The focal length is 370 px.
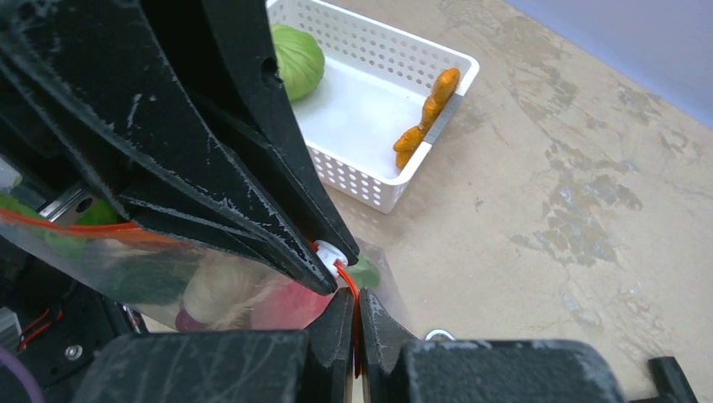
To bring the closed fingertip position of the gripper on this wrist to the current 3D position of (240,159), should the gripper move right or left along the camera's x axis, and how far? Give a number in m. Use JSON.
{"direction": "left", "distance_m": 0.035}

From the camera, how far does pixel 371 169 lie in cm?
45.5

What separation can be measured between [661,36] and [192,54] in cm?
64.0

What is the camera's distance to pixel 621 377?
34.4cm

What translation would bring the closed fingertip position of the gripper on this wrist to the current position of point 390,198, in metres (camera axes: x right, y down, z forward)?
(0.031, -0.044, 0.238)

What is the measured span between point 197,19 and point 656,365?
44.7 centimetres

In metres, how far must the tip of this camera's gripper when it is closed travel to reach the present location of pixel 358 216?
0.283

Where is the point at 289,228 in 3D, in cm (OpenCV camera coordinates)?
(-2.4, 0.7, 11.8)

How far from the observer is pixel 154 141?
3.14 inches

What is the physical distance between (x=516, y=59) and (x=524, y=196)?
0.248 metres

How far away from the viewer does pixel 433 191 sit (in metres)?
0.444

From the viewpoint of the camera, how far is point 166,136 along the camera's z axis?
8.2 centimetres

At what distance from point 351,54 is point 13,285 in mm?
459

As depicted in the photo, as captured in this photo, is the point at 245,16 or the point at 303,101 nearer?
the point at 245,16

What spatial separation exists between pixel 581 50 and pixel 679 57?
0.123 m

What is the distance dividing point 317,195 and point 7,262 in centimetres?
31.7

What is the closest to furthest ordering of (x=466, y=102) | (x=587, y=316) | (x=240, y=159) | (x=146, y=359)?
(x=146, y=359), (x=240, y=159), (x=587, y=316), (x=466, y=102)

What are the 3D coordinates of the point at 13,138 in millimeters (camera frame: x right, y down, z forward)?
(-89, -17, 92)

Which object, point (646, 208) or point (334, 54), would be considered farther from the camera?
point (334, 54)

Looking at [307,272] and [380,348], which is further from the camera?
[307,272]

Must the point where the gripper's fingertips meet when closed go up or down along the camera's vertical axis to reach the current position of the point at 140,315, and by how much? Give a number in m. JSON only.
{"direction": "down", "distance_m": 0.078}

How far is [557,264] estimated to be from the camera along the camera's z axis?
1.307 ft

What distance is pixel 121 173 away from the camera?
108 millimetres

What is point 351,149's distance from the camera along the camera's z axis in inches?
18.52

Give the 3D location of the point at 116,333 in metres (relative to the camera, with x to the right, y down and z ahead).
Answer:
(-0.245, 0.127, 0.358)

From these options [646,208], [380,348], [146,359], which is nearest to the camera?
[146,359]

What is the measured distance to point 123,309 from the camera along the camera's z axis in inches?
14.82
